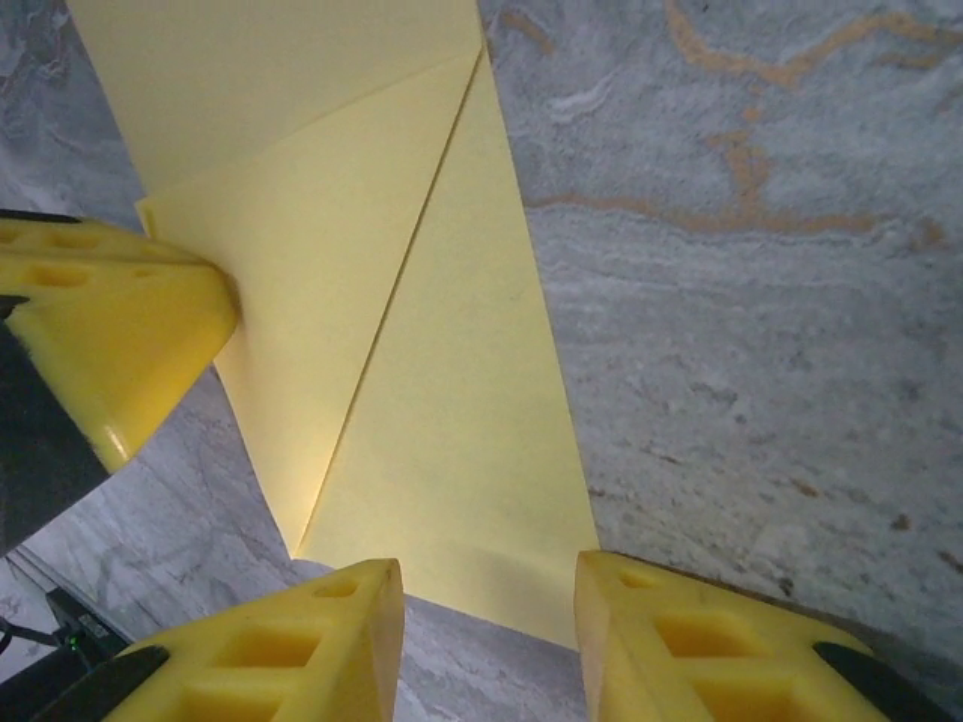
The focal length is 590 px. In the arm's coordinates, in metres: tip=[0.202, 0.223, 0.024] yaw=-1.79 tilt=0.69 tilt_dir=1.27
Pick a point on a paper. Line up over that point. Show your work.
Paper: at (388, 364)
Spot straight below the gripper: (529, 547)
Error right in the picture ~ -0.031 m
Error up in the picture ~ 0.027 m
Picture right, in the arm's axes = (cos(yaw), sin(yaw)) = (cos(-1.79), sin(-1.79)) = (-0.217, -0.976)
Picture up, in the arm's axes = (-sin(yaw), cos(yaw)) = (0.976, -0.217)
Move = error right * picture right + error up * picture up = -0.031 * (-0.217, -0.976) + 0.027 * (0.976, -0.217) = (0.033, 0.024) m
Goal = tip + move = (0.202, 0.223) + (0.033, 0.024) = (0.235, 0.247) m
Distance to move = sqrt(0.033**2 + 0.024**2) = 0.041 m
Lined up to begin with (within 0.02 m)? 0.041 >= 0.02, so no
